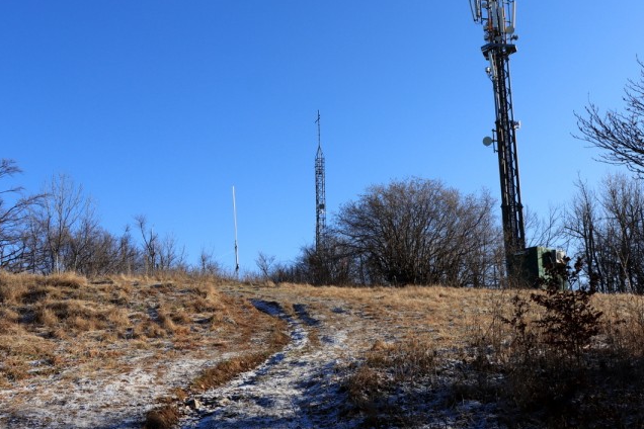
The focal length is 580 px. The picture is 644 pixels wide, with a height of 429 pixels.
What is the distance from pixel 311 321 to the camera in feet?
47.2

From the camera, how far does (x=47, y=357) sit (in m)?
10.4

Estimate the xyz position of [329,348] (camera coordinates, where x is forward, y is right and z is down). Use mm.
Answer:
(10495, 149, 2416)

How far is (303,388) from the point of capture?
310 inches

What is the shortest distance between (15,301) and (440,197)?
84.6ft

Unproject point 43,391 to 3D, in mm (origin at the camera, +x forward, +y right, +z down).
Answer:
(8251, -3830, 2434)

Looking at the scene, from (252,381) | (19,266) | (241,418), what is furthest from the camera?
(19,266)

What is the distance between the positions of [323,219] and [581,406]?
40.4 m

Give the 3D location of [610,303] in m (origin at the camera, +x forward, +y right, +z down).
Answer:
(13.98, 7.11, 2.19)

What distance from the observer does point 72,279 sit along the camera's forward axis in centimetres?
1778

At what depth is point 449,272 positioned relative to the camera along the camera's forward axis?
34.7 meters

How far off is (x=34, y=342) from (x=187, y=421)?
6173 mm

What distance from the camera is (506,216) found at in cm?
2734

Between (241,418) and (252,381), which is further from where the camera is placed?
(252,381)

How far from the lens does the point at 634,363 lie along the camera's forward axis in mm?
6678

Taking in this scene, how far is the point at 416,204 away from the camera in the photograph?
1402 inches

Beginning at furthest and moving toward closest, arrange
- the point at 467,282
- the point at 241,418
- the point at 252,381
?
the point at 467,282 → the point at 252,381 → the point at 241,418

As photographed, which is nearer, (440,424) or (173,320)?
(440,424)

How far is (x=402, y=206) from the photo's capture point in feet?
117

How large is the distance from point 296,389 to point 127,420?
2175 millimetres

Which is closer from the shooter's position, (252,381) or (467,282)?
(252,381)

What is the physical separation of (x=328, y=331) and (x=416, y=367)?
5.00 meters

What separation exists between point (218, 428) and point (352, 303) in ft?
37.0
